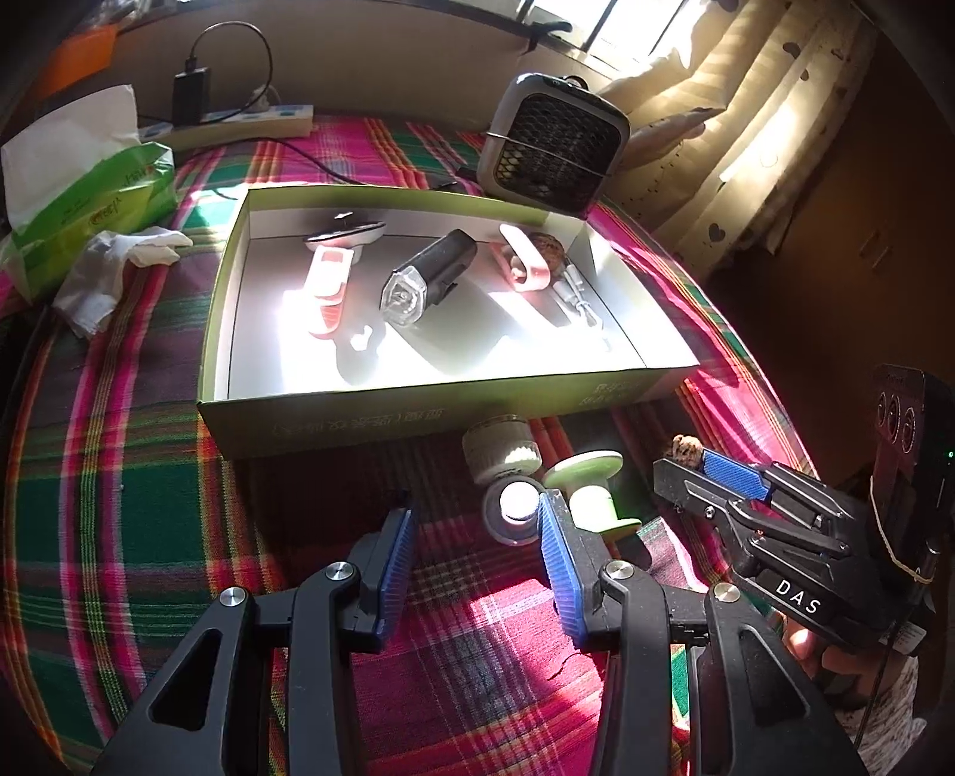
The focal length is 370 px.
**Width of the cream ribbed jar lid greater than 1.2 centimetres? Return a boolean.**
true

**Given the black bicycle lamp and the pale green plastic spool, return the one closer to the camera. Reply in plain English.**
Between the black bicycle lamp and the pale green plastic spool, the one more in the foreground is the pale green plastic spool.

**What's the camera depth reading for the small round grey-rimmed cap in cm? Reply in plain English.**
The z-distance from the camera to the small round grey-rimmed cap is 12 centimetres.

